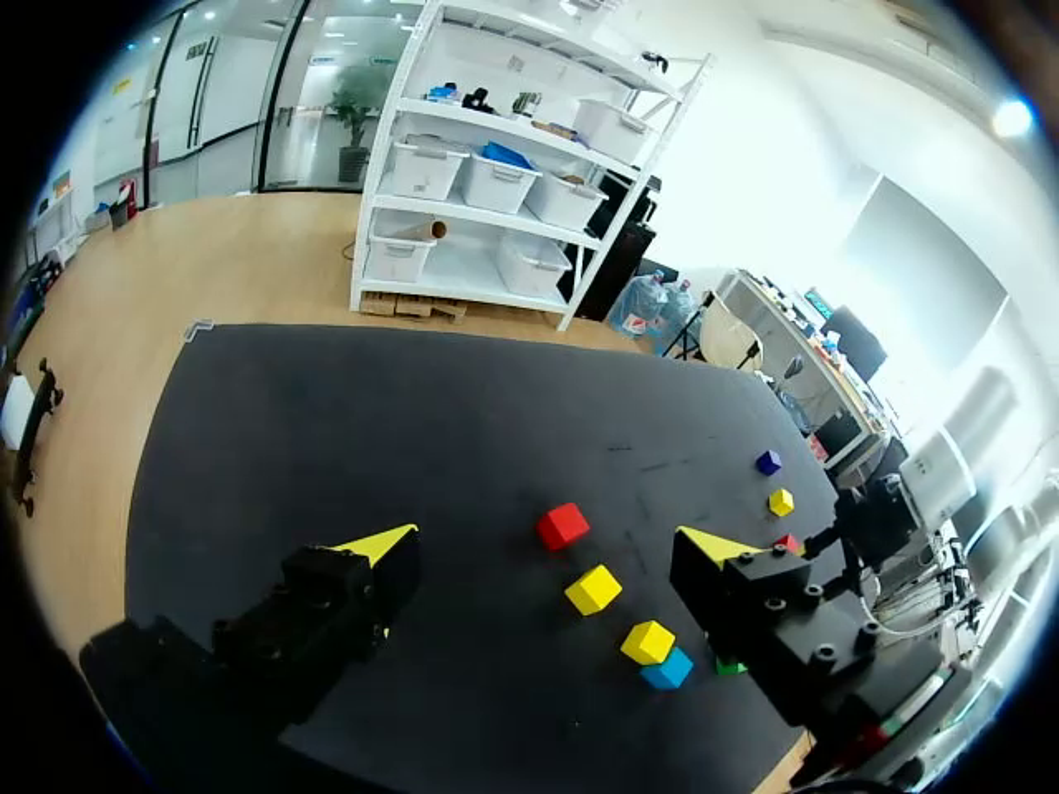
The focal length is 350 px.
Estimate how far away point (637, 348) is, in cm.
212.1
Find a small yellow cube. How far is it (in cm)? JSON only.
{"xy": [781, 503], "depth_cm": 44.3}
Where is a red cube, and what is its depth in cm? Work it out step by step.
Pixel: (565, 525)
Edge pixels: (541, 537), (582, 516)
Size in the image = √((582 − 541)² + (537 − 516)²) = 46 px
Real size ≈ 4.0 cm
Depth = focal length × real size ÷ size in the image = 350 × 4.0 ÷ 46 = 30.4 cm
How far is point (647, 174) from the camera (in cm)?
126.3
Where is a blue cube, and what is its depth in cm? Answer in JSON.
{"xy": [664, 677], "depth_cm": 21.4}
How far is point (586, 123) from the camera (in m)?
1.14
